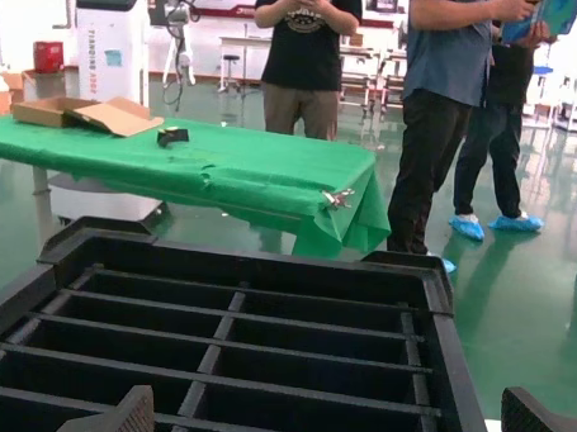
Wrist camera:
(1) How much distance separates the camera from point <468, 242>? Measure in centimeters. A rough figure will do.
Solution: about 278 centimeters
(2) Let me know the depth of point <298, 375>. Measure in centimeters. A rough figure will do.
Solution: about 36 centimeters
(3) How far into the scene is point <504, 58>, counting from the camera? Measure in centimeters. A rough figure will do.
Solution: about 242 centimeters
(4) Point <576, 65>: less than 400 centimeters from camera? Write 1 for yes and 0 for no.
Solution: 0
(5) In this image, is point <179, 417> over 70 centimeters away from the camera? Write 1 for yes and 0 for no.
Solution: 0
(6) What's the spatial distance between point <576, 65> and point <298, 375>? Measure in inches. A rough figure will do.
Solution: about 262 inches
